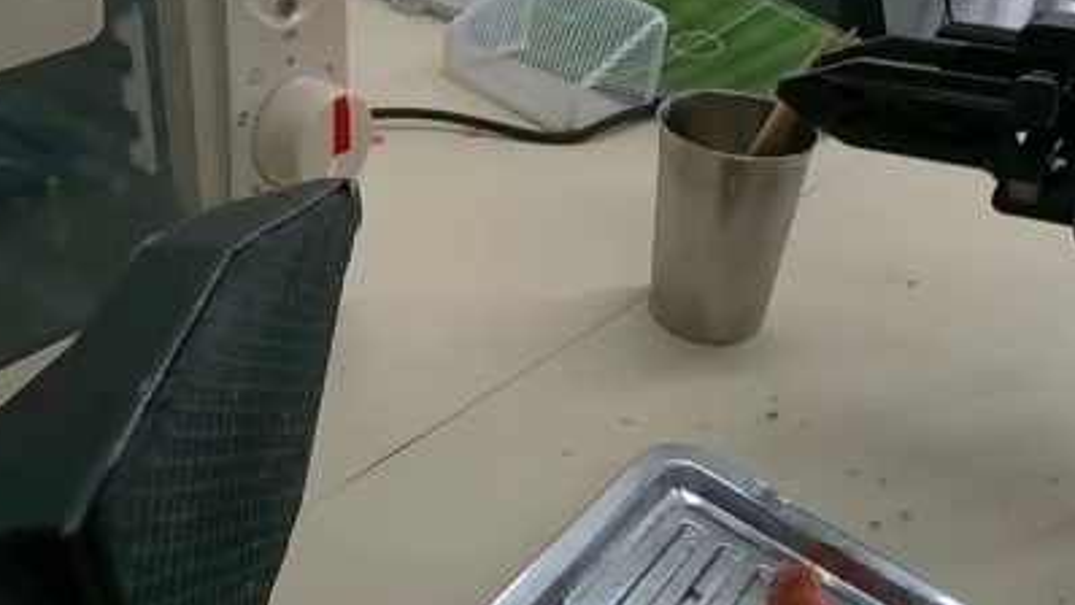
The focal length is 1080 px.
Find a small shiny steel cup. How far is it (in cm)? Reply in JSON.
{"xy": [722, 206], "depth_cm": 38.8}
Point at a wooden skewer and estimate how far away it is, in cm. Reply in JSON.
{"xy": [776, 128], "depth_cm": 39.9}
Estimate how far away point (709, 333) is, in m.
0.42
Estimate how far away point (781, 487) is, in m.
0.35
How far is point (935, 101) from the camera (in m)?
0.32
